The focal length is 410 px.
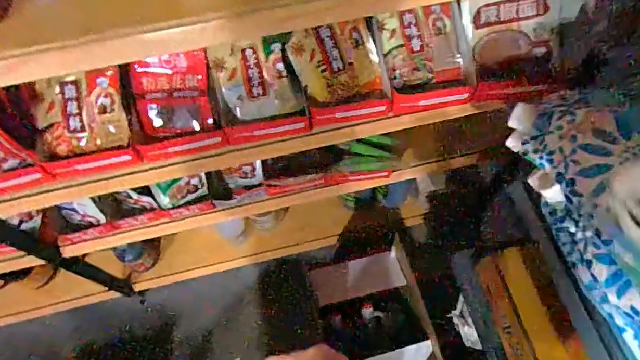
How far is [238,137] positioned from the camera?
2.594 feet

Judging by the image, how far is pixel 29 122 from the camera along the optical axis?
0.678 meters

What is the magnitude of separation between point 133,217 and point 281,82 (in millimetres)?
483

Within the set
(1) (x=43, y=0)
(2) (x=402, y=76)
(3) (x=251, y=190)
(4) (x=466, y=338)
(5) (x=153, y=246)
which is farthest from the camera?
(5) (x=153, y=246)

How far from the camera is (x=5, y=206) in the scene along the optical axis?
0.842 metres

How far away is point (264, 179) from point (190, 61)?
355mm

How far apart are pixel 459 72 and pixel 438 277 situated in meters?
0.472

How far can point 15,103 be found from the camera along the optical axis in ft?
2.142

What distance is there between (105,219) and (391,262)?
2.348 feet

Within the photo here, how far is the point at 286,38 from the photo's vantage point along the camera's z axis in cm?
70.9

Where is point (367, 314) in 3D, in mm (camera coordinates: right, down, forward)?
(118, 337, 1024)

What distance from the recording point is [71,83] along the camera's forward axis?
0.697 meters

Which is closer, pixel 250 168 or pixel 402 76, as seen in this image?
pixel 402 76

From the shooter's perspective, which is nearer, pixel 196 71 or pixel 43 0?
pixel 43 0

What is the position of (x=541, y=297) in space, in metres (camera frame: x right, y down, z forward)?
(0.400, 0.213, 0.738)

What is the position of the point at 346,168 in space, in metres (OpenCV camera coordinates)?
(0.067, -0.028, 1.040)

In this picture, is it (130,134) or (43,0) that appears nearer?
(43,0)

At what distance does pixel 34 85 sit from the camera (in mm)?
670

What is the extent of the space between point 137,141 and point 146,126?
33 millimetres

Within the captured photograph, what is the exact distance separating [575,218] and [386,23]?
1.571 ft

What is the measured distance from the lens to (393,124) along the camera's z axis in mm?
819

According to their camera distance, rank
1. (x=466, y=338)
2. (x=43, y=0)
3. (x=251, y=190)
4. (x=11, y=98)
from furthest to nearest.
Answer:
(x=251, y=190), (x=466, y=338), (x=11, y=98), (x=43, y=0)

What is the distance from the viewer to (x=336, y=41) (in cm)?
74.5
